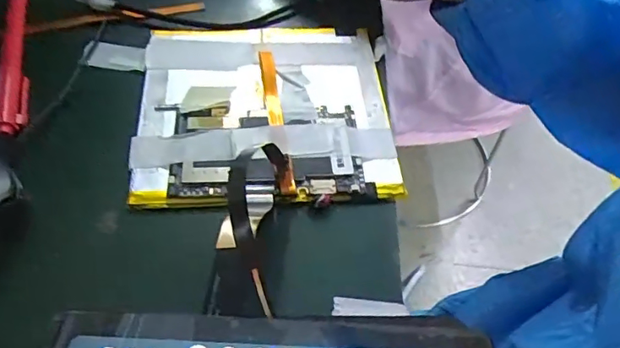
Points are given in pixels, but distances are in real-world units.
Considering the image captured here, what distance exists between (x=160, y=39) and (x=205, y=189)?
0.11 meters

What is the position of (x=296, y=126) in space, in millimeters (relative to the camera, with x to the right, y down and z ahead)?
(-7, -24, 268)

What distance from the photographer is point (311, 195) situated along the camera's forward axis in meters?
0.25

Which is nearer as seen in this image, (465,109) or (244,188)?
(244,188)

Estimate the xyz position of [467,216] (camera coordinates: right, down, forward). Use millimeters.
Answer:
(347, 94, 1164)

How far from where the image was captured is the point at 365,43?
31.5 centimetres

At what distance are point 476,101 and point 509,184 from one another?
0.49 meters

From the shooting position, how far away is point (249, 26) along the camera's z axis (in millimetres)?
320

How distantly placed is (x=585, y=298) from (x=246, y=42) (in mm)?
227

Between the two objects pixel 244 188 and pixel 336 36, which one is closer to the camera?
pixel 244 188

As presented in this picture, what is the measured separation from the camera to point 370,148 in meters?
0.27

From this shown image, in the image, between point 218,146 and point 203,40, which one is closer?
point 218,146

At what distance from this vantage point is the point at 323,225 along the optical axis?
0.814ft

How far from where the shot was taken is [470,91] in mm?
748

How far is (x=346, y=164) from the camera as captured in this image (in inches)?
10.10

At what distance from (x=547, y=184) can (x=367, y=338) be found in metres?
1.14

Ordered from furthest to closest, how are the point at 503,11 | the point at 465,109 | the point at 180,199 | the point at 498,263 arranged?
the point at 498,263 > the point at 465,109 > the point at 503,11 > the point at 180,199

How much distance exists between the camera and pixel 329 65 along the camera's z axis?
0.30 meters

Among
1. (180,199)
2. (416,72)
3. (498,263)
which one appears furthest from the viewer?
(498,263)

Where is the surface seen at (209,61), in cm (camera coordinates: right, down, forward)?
(-5.7, -6.4, 30.1)

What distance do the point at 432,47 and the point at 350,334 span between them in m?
0.52

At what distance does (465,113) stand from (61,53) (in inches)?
24.40

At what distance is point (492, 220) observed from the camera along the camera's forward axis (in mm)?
1160
